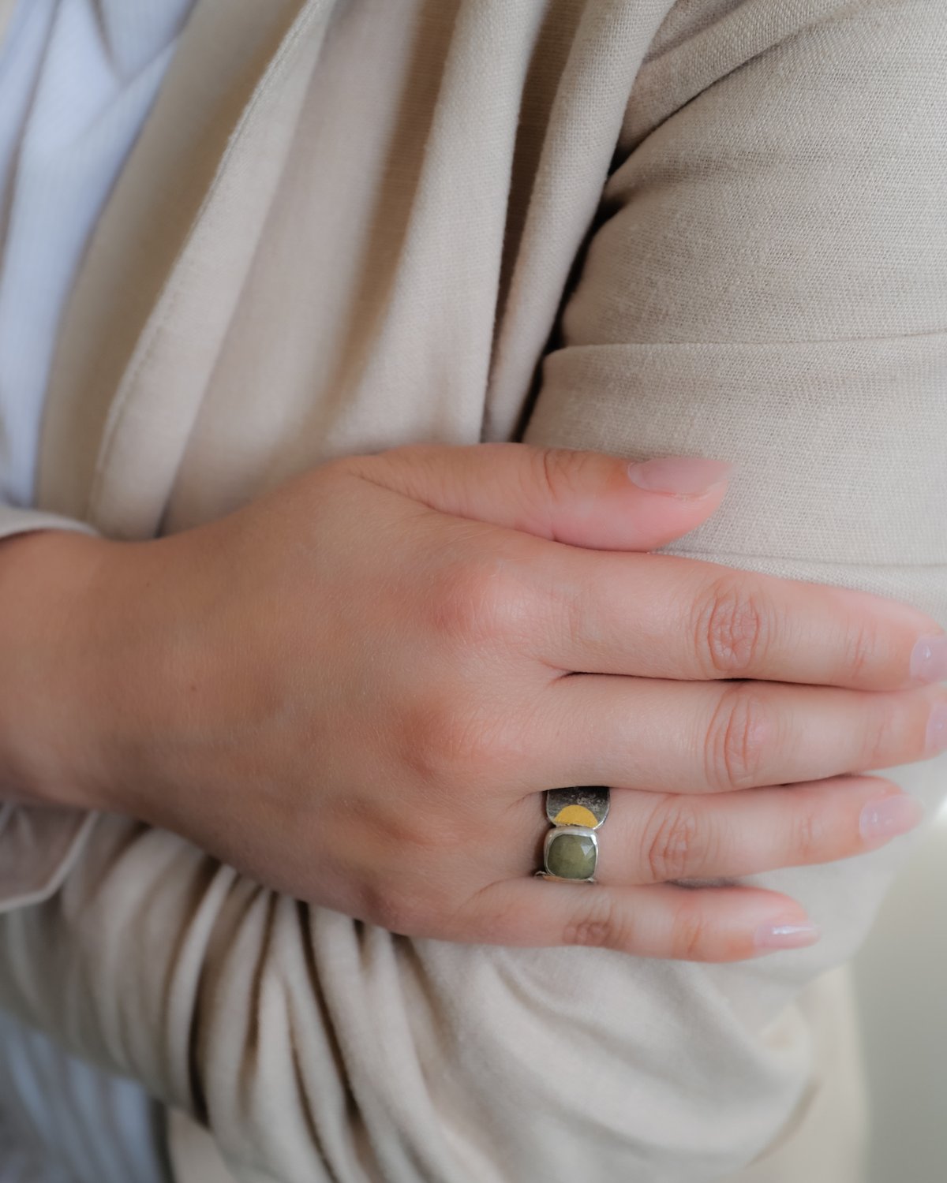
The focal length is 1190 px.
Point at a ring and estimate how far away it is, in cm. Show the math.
Position in the image: (573, 832)
Edges: (563, 879), (584, 785)
Size in the image = sqrt((584 - 563)^2 + (879 - 785)^2) = 96 px
Actual size: about 1.9 cm
Depth = focal length * actual size / size in the image = 1190 * 1.9 / 96 = 23.6 cm
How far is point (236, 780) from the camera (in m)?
0.249
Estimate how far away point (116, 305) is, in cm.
28.7
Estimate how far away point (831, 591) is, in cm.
22.5
